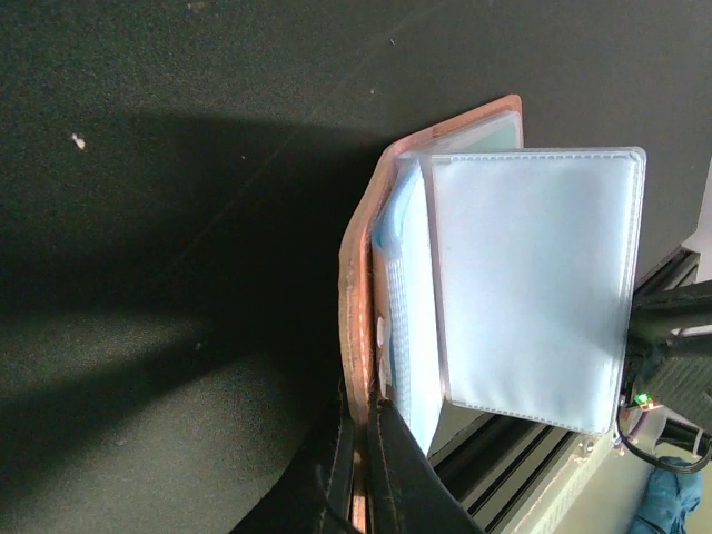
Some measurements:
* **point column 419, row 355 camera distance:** 5 inches.
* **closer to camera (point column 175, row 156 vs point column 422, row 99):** Point column 175, row 156.
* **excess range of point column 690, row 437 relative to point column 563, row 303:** 22 inches.
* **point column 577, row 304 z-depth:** 5 inches.
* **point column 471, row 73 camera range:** 6 inches.
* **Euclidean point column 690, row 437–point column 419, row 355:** 31 inches.
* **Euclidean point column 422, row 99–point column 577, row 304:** 3 inches.
